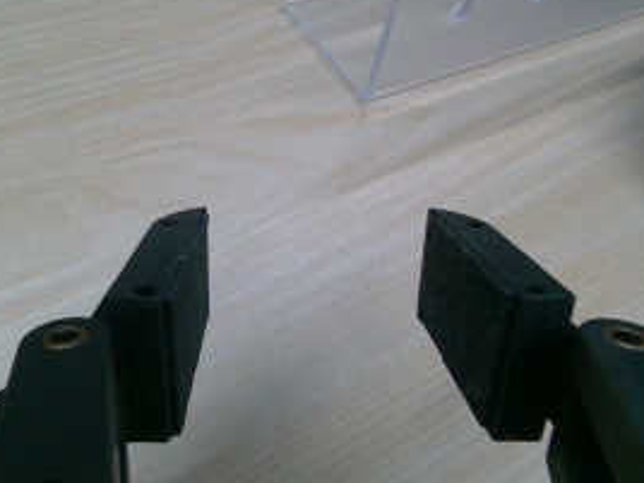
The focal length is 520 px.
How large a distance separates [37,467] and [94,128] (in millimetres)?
150

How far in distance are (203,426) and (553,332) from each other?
89mm

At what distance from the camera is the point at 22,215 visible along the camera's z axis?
0.151 meters

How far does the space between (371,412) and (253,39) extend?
15.3 cm

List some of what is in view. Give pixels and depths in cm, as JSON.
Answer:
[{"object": "rack", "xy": [496, 18], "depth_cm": 19.9}]

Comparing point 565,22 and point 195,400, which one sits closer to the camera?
point 195,400

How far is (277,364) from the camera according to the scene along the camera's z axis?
0.447ft

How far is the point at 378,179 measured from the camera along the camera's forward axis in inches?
7.03

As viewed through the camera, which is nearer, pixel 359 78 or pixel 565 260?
pixel 565 260

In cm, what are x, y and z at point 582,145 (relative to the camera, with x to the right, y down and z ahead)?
(9.6, -3.6, 20.1)

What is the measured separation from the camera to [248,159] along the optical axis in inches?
6.92

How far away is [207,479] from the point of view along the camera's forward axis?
0.118 meters

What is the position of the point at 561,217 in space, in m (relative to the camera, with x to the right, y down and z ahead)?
(0.079, -0.008, 0.179)

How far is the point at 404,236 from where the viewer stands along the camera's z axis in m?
0.165

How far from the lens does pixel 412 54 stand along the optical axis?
0.625ft

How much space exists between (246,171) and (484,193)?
0.264 ft

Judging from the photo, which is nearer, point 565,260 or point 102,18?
point 565,260

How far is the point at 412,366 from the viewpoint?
0.142 m
